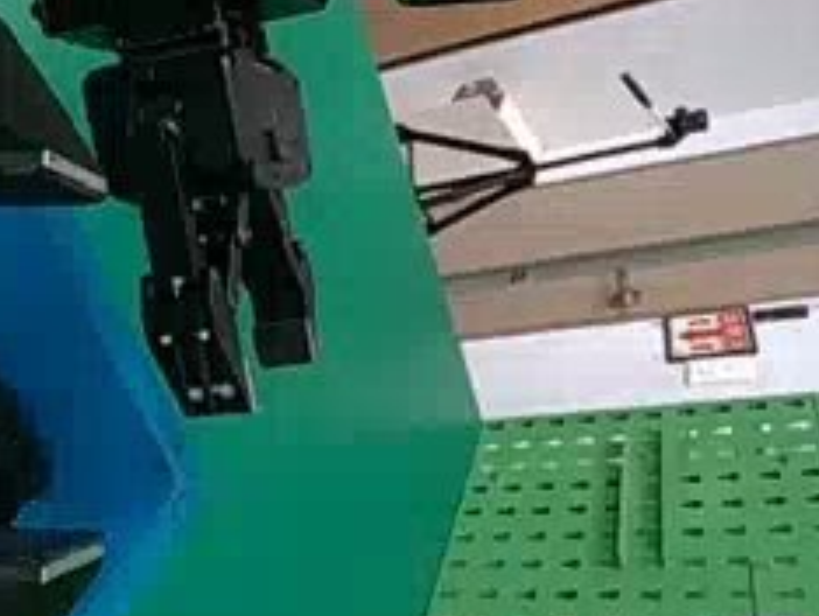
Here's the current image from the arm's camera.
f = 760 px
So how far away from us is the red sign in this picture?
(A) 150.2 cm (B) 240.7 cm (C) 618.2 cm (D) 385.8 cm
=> A
